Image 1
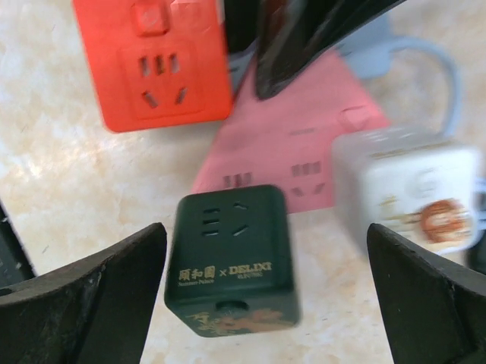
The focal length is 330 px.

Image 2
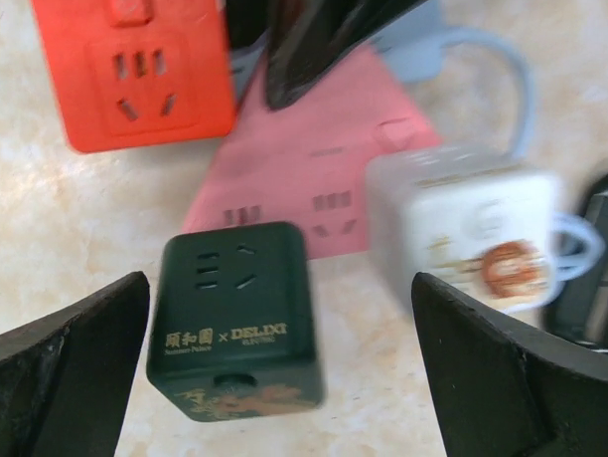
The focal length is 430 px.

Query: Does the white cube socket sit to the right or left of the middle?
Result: right
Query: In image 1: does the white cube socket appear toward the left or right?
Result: right
